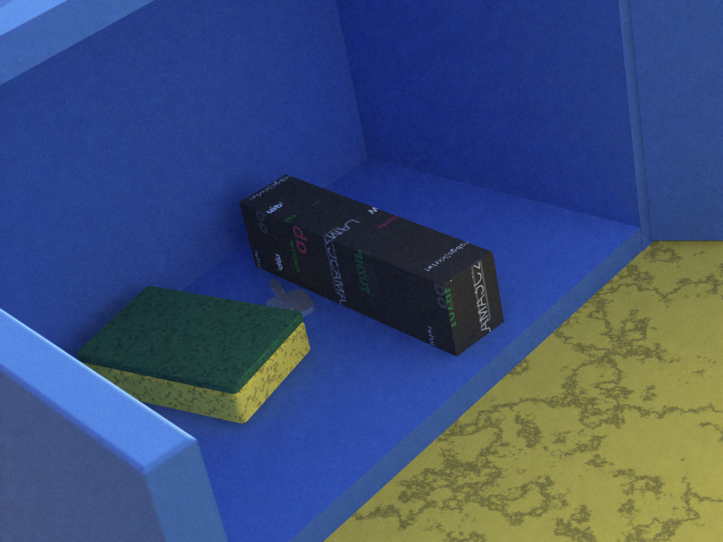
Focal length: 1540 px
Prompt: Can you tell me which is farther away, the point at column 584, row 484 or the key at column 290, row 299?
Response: key at column 290, row 299

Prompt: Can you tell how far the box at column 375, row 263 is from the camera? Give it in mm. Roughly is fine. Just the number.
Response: 858

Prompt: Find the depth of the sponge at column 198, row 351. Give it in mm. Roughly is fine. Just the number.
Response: 845

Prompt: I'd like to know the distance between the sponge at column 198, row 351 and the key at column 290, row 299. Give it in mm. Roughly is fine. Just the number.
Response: 90

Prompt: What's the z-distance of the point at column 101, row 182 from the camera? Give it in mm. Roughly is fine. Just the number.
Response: 887

